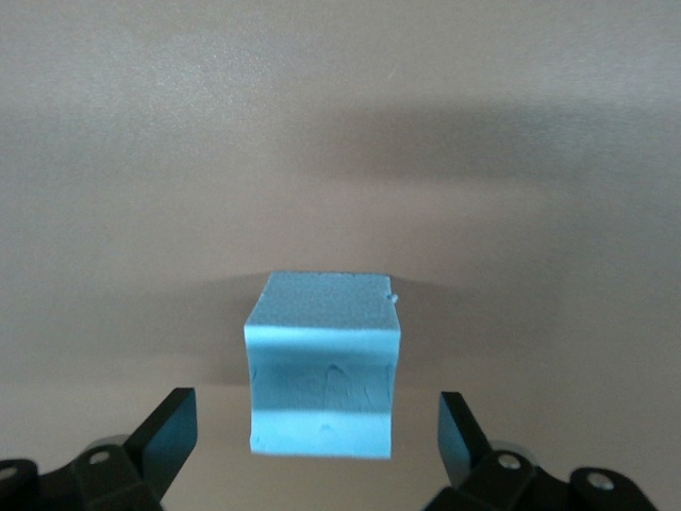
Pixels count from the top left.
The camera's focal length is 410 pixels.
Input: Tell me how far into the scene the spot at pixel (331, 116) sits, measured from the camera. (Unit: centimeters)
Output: about 17.9 cm
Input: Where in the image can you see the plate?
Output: I can't find the plate in this picture.
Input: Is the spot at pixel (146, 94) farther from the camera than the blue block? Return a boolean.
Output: true
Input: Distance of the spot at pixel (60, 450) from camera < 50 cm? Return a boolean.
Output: true
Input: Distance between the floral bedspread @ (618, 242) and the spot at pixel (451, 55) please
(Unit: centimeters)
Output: I don't see a floral bedspread.
